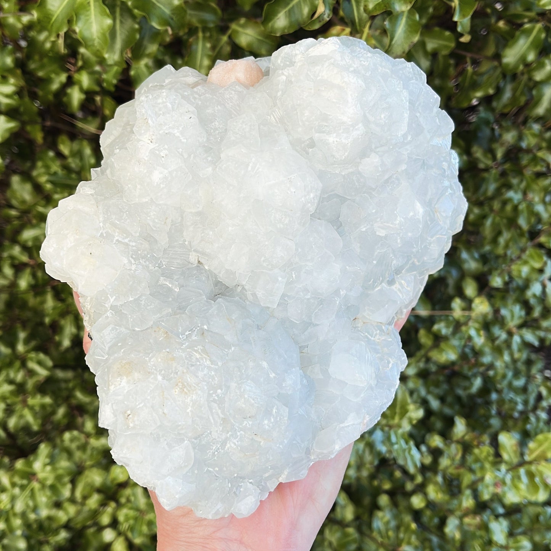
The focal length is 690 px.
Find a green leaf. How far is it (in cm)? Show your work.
Pixel: (523, 47)
Edge pixels: (505, 71), (540, 24)
Apparent size = √((540 − 505)² + (71 − 24)²) = 59 px
Physical size ≈ 3.4 cm
Depth = focal length × physical size ÷ apparent size = 690 × 3.4 ÷ 59 = 39.8 cm
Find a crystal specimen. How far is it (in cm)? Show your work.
Pixel: (256, 265)
Edge pixels: (153, 487), (358, 40)
Apparent size = √((358 − 153)² + (487 − 40)²) = 492 px
Physical size ≈ 22.1 cm
Depth = focal length × physical size ÷ apparent size = 690 × 22.1 ÷ 492 = 31.0 cm
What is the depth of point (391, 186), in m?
0.33
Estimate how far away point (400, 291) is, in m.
0.35
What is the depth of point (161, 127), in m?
0.30
